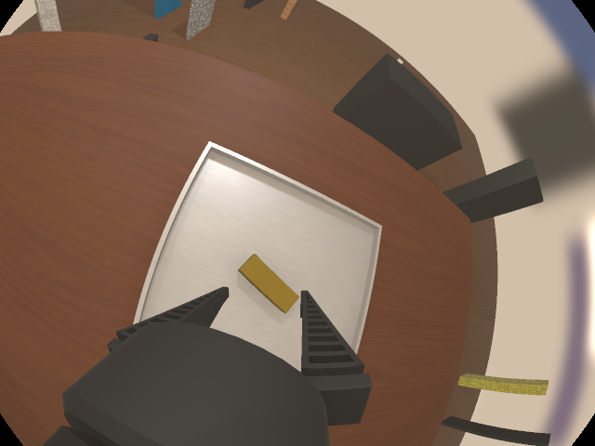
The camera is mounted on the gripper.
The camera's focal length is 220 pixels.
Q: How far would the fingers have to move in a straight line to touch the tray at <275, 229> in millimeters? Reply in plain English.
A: Looks like 96 mm.
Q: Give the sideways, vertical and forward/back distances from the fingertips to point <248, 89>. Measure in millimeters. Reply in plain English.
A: Approximately 48 mm left, 211 mm up and 139 mm forward.
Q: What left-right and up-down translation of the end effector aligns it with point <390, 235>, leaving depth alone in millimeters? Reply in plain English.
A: Slide 152 mm right and 10 mm up.
